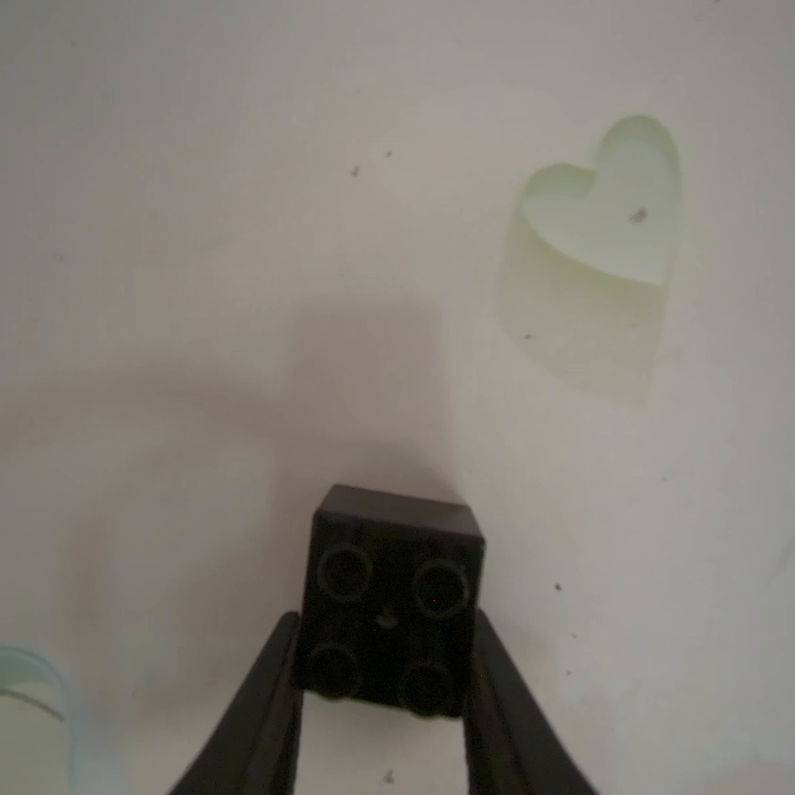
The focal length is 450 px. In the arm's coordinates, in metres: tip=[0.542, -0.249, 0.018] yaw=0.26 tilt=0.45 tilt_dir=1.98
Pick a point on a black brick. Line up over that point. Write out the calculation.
Black brick: at (393, 551)
Going straight down, the gripper lands at: (385, 637)
Offset right in the picture ≈ 0.002 m
Offset up in the picture ≈ 0.021 m
Picture right, in the arm's axes = (cos(yaw), sin(yaw)) = (cos(0.26), sin(0.26)) = (0.966, 0.257)
Picture up, in the arm's axes = (-sin(yaw), cos(yaw)) = (-0.257, 0.966)
Move = offset right * picture right + offset up * picture up = 0.002 * (0.966, 0.257) + 0.021 * (-0.257, 0.966) = (-0.003, 0.021) m
Goal = tip + move = (0.542, -0.249) + (-0.003, 0.021) = (0.539, -0.228) m
Length of the move = sqrt((-0.003)^2 + 0.021^2) = 0.021 m
Already lined up (within 0.02 m)? 0.021 >= 0.02, so no
